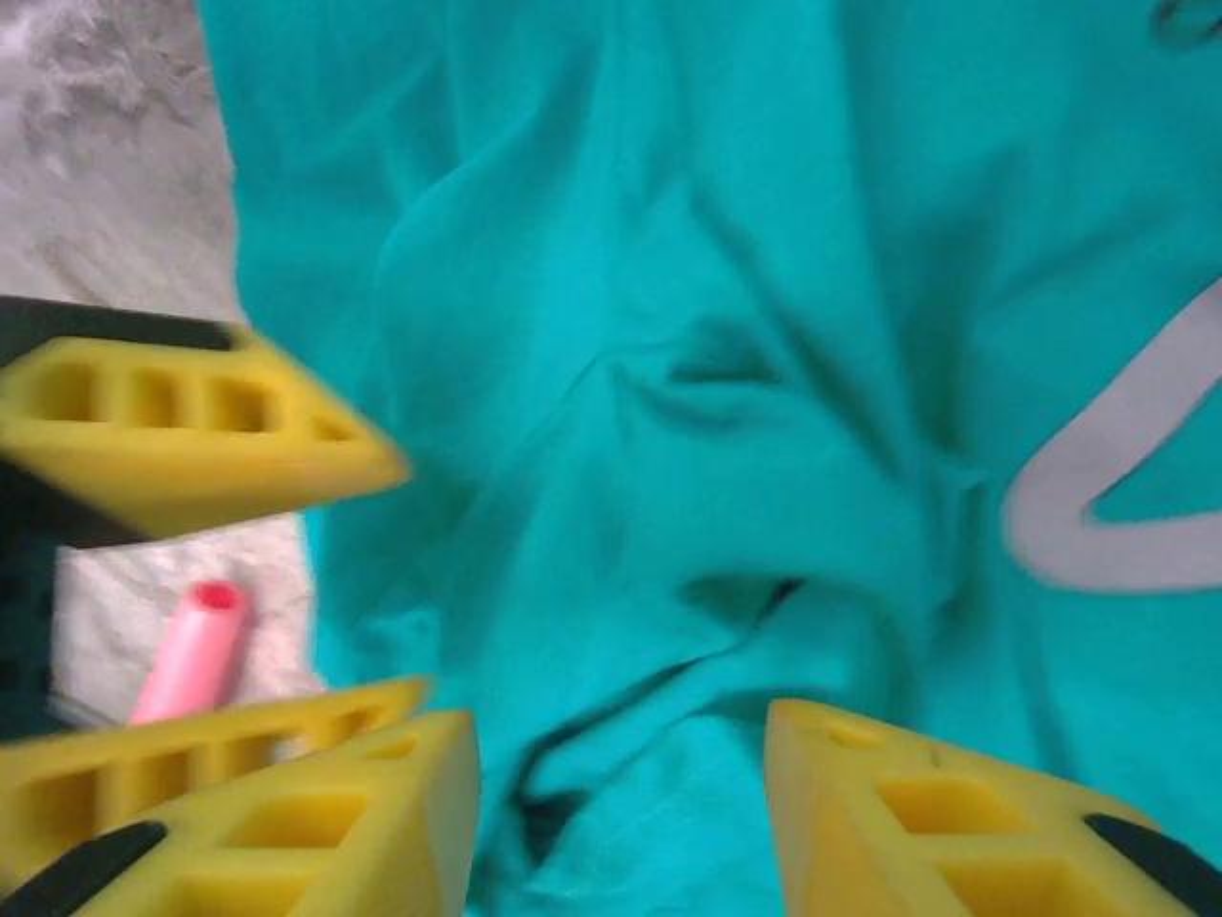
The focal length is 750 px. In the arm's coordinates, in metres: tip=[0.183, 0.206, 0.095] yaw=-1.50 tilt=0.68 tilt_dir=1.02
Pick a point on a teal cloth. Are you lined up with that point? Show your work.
Teal cloth: at (718, 297)
Going straight down, the gripper lands at: (784, 628)
Offset right in the image ≈ -0.014 m
Offset up in the image ≈ 0.063 m
Image right, in the arm's axes = (cos(yaw), sin(yaw)) = (cos(-1.50), sin(-1.50)) = (0.071, -0.997)
Image up, in the arm's axes = (-sin(yaw), cos(yaw)) = (0.997, 0.071)
Move = offset right * image right + offset up * image up = -0.014 * (0.071, -0.997) + 0.063 * (0.997, 0.071) = (0.062, 0.018) m
Goal = tip + move = (0.183, 0.206) + (0.062, 0.018) = (0.245, 0.224) m
Distance to move = sqrt(0.062^2 + 0.018^2) = 0.065 m
Lined up (within 0.02 m)? 0.065 >= 0.02, so no
